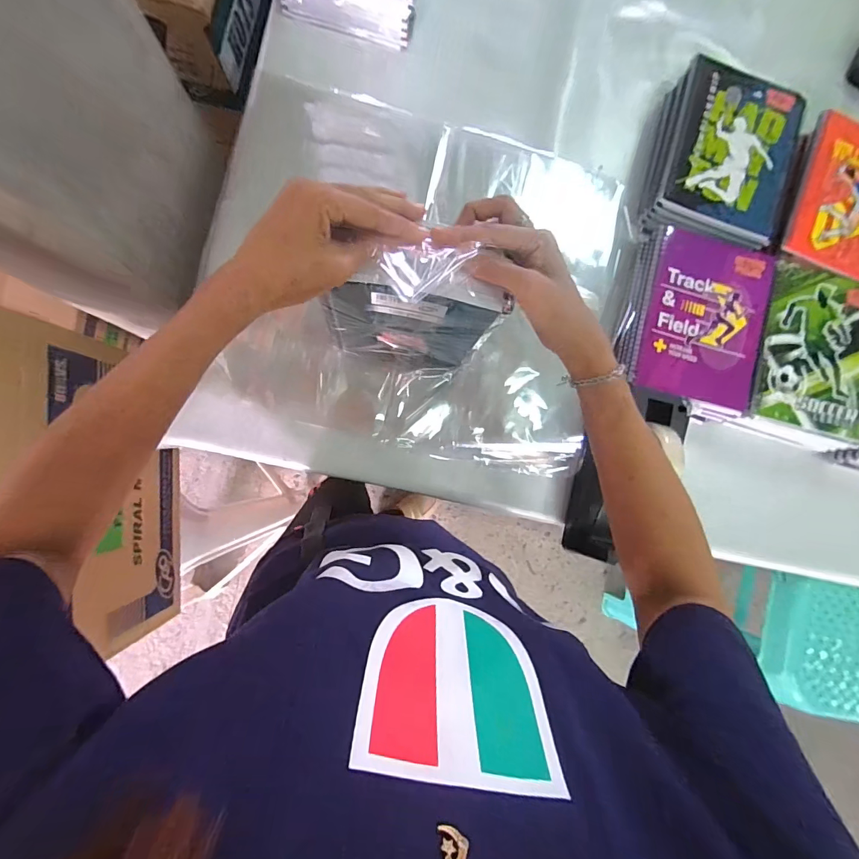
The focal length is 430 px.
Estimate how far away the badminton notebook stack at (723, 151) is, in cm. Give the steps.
Opposite edges: (741, 70), (702, 229)
True size: about 21.5 cm
Apparent size = sqrt((741 - 702)^2 + (229 - 70)^2) = 164 px
Distance = focal length * true size / apparent size = 430 * 21.5 / 164 = 56.4 cm
